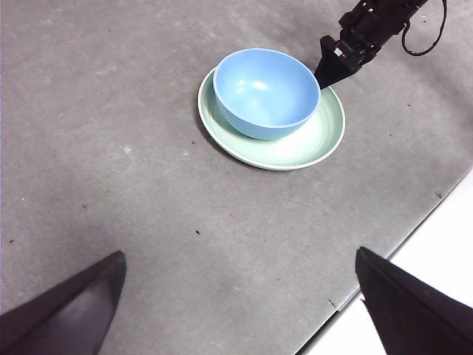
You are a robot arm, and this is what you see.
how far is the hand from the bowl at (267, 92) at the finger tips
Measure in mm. 384mm
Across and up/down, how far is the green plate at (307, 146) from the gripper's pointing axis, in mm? right: 88mm; down: 48mm
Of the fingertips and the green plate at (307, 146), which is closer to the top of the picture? the green plate at (307, 146)
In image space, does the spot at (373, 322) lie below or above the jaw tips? below
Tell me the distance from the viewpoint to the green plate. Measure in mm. 454mm
